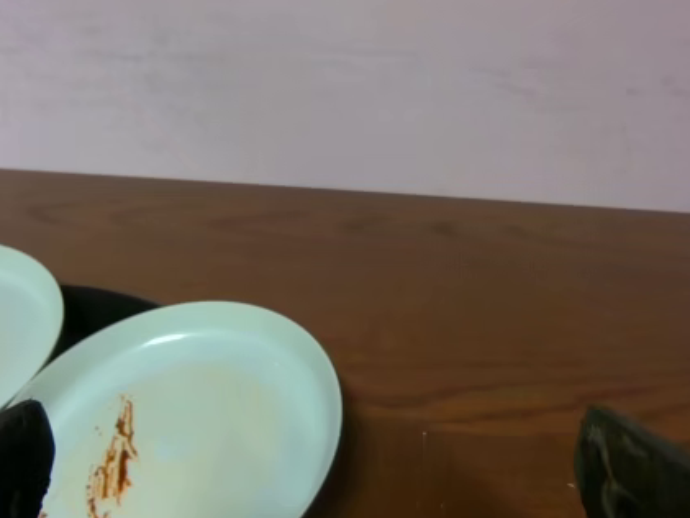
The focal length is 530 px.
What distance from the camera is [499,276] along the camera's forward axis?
47.8 cm

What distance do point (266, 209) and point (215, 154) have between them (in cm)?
9.6

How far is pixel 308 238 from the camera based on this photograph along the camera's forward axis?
1.678ft

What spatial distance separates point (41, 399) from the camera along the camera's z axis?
285mm

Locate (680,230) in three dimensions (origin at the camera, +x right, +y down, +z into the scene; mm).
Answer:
(357, -31, 589)

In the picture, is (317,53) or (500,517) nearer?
(500,517)

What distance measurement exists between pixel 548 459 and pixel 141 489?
22.1 centimetres

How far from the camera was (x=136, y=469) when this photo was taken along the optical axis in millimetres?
259

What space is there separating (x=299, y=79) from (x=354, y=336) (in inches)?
11.78

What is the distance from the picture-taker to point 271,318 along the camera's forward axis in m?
0.321

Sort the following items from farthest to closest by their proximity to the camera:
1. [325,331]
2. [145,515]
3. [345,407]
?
[325,331] → [345,407] → [145,515]

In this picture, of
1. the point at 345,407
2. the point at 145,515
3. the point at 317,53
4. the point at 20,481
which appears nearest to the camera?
the point at 20,481

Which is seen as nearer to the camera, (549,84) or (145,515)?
(145,515)

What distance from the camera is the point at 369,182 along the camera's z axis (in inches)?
24.12

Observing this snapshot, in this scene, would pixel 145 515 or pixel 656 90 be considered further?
pixel 656 90

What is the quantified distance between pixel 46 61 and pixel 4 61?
4.9 centimetres

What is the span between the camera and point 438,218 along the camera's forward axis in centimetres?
56.8

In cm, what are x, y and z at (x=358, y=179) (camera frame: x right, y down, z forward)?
(1.4, -9.1, 61.0)

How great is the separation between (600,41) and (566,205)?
0.174m

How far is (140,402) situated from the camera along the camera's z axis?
29.4 centimetres

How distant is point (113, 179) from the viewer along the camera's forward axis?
0.598 metres

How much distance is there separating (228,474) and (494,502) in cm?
13.8

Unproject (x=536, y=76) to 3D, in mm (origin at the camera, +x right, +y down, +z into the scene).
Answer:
(195, -187, 556)
